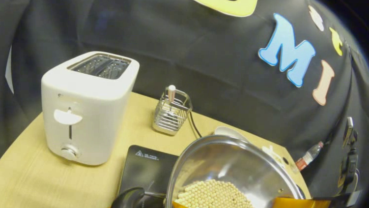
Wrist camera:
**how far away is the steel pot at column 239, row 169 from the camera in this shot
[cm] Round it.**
From the viewpoint of this photo, the steel pot at column 239, row 169 is 26 cm away.

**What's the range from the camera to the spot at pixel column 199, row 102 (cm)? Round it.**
Measured from the camera, the spot at pixel column 199, row 102 is 52 cm away.

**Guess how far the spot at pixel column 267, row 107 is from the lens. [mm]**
The distance between the lens and the spot at pixel column 267, row 107 is 501 mm.

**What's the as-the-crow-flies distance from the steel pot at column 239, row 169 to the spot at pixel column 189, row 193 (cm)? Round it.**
The distance separating the steel pot at column 239, row 169 and the spot at pixel column 189, row 193 is roughly 12 cm.

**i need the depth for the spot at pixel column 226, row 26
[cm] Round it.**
The spot at pixel column 226, row 26 is at a depth of 42 cm.

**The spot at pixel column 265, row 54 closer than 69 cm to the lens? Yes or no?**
yes

